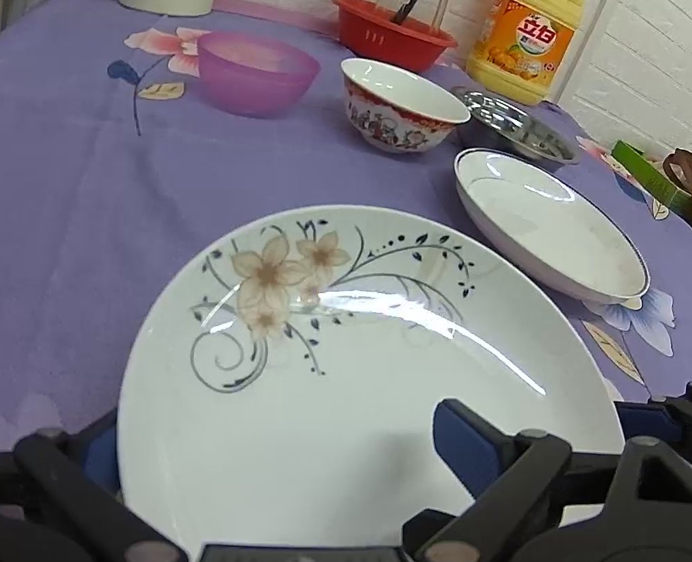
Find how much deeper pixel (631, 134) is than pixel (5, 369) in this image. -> 83 cm.
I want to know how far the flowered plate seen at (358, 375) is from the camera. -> 17 cm.
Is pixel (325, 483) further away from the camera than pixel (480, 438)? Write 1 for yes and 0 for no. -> 1
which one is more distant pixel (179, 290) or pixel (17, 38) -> Pixel (17, 38).
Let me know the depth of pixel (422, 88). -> 42 cm.
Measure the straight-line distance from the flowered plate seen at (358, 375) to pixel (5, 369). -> 12 cm.
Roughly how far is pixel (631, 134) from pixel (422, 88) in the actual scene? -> 81 cm.
